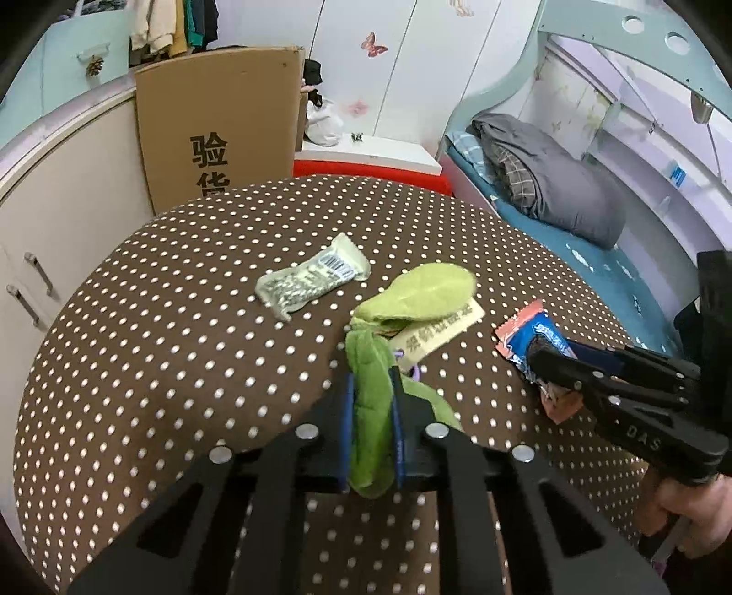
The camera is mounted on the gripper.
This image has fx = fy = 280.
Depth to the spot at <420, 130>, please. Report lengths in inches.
51.6 in

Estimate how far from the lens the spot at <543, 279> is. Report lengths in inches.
9.6 in

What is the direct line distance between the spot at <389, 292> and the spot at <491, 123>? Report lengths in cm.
149.6 cm

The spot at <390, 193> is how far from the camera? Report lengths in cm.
27.0 cm

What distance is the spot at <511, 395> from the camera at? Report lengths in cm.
15.6 cm

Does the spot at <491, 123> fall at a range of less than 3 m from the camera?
yes

